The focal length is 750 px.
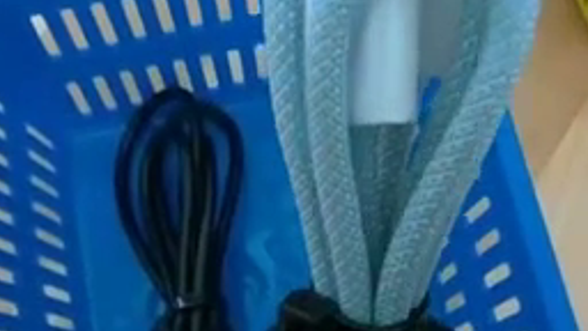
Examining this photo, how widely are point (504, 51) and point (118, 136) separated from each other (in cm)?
14.1

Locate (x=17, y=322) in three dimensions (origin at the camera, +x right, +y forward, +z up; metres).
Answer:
(-0.057, 0.148, -0.032)

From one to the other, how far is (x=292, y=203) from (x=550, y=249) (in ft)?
0.25

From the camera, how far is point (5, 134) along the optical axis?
0.17 meters

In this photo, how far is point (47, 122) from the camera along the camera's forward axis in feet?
0.61

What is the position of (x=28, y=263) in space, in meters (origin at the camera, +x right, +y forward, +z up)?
(-0.058, 0.160, -0.021)

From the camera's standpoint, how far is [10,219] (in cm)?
15.8

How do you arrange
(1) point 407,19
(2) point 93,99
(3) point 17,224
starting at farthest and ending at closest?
1. (2) point 93,99
2. (3) point 17,224
3. (1) point 407,19

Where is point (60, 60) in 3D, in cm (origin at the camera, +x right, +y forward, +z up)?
(-5.6, 17.7, 2.5)

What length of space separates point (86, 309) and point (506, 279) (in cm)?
10.1

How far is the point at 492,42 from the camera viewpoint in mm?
76

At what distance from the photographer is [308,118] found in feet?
0.26

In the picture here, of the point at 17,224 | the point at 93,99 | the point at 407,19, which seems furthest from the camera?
the point at 93,99

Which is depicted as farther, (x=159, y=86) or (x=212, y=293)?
(x=159, y=86)

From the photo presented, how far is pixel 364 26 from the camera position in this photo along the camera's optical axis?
0.251 ft

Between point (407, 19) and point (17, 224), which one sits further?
point (17, 224)

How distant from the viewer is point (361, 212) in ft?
0.27

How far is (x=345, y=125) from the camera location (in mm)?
78

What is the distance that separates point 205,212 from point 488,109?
106 mm

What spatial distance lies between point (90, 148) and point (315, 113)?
0.13m

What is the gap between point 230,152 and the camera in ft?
0.62

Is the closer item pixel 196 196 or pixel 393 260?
pixel 393 260
